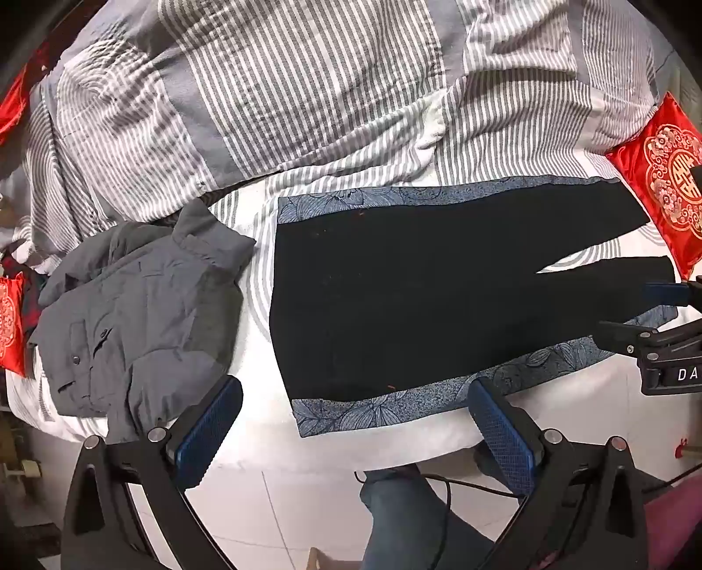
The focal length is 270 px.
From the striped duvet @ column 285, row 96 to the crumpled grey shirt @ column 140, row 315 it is 16.2 inches.
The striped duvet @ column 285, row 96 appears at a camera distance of 13.1 inches.
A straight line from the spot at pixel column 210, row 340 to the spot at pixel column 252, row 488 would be 32.7 inches long.
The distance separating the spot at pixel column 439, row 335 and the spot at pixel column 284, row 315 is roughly 7.8 inches.
